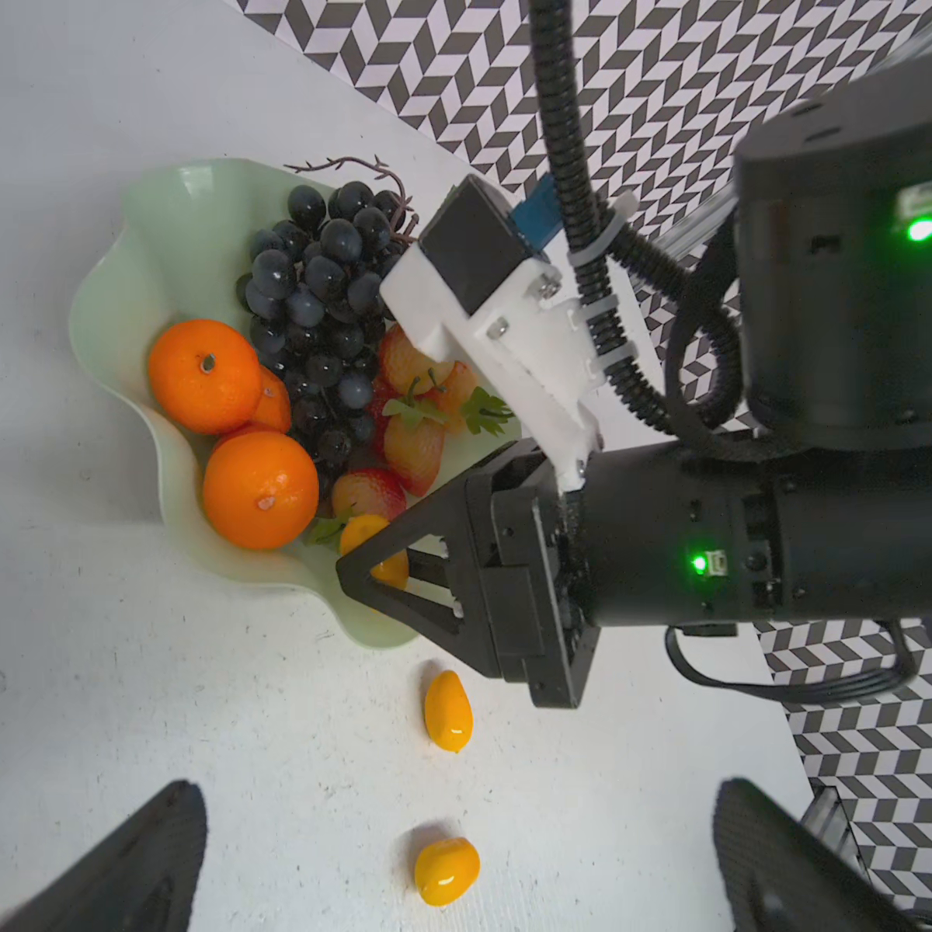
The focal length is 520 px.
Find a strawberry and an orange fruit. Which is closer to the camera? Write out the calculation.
Strawberry: pixel (399, 370), depth: about 26.2 cm
Orange fruit: pixel (259, 471), depth: about 19.5 cm
Compare the depths: 19.5 < 26.2
Closer to the camera: orange fruit
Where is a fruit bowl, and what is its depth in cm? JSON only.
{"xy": [176, 260], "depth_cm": 22.4}
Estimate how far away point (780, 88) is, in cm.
58.1
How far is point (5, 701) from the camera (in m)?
0.174
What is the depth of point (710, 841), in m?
0.429
